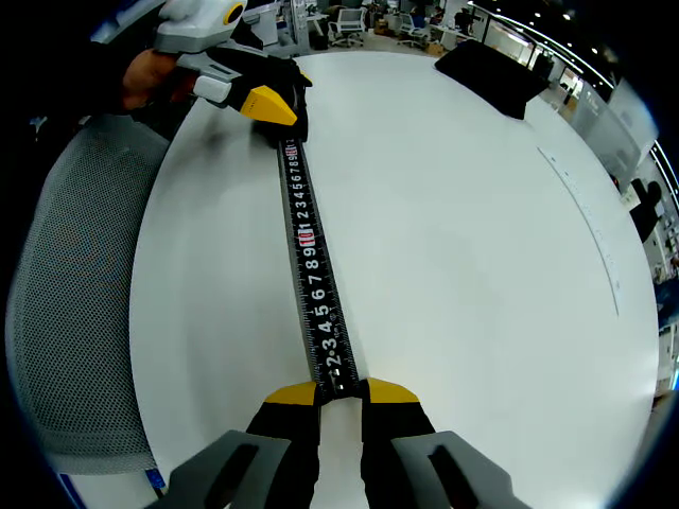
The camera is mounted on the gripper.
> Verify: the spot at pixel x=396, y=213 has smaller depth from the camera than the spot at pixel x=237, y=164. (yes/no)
yes
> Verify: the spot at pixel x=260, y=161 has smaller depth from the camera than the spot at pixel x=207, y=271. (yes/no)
no
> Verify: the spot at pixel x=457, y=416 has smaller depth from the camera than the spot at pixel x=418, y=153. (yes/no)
yes
